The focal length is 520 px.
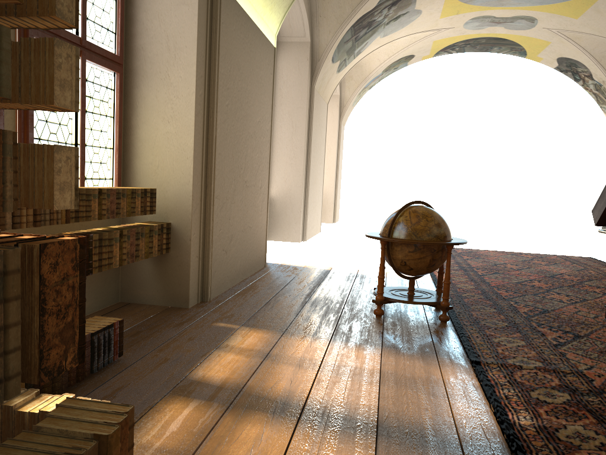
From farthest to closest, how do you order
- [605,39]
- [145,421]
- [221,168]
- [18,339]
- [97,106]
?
[605,39]
[221,168]
[97,106]
[145,421]
[18,339]

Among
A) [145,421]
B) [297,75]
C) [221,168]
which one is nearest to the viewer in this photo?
[145,421]

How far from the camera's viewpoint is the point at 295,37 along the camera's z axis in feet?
44.5

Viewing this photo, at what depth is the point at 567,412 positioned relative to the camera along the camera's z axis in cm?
381

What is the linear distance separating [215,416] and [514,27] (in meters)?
19.2

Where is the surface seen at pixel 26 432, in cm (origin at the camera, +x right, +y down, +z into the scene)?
(-109, 76, 206)

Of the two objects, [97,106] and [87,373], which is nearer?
[87,373]

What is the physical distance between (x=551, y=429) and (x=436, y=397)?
815 millimetres

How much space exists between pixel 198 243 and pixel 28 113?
2540 mm

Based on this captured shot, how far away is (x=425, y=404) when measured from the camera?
12.7ft

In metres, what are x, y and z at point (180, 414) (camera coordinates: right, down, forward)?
(-0.82, 1.18, 3.51)

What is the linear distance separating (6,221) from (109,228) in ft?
5.38

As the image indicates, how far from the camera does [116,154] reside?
241 inches

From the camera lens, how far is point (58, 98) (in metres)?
2.12

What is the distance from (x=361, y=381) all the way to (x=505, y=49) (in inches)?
816

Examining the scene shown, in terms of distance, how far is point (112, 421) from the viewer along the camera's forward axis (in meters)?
2.16

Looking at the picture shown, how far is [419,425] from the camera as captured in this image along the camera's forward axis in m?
3.54

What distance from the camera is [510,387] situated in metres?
4.26

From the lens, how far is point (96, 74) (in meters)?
5.65

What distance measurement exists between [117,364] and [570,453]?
3401mm

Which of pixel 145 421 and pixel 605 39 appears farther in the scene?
pixel 605 39

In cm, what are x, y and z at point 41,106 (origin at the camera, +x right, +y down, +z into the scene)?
(-109, -55, 219)

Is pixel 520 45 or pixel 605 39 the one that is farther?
pixel 520 45
